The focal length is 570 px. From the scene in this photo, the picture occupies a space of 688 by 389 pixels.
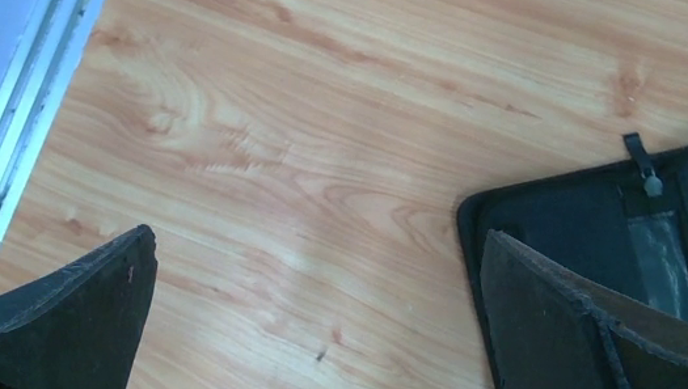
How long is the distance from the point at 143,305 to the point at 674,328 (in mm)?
112

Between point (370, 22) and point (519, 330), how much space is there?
0.260 meters

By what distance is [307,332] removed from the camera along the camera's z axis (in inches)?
13.17

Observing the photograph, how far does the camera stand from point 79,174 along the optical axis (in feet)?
1.140

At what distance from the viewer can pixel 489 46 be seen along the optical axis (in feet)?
1.113

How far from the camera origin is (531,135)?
335 millimetres

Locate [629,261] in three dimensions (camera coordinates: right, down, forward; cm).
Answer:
(15.7, 3.7, 31.9)

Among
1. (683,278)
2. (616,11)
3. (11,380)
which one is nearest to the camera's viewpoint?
(11,380)

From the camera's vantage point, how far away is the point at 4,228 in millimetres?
367

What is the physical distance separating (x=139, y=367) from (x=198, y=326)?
0.143 feet

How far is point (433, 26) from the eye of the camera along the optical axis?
0.342 m

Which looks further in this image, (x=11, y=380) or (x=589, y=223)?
(x=589, y=223)

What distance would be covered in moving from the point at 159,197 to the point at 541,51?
24.7 centimetres

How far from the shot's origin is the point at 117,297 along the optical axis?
0.389ft

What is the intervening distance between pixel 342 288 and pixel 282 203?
0.062 meters

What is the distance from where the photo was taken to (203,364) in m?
0.336

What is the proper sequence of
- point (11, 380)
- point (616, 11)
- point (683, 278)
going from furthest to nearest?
point (616, 11)
point (683, 278)
point (11, 380)

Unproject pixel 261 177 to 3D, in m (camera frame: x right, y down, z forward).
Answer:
(-0.050, -0.010, 0.341)

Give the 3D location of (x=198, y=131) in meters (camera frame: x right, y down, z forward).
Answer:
(-0.090, -0.039, 0.345)

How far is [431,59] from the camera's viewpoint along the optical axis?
1.117ft

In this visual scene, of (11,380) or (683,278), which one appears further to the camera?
(683,278)

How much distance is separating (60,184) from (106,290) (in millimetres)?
270

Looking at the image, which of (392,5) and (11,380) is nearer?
(11,380)
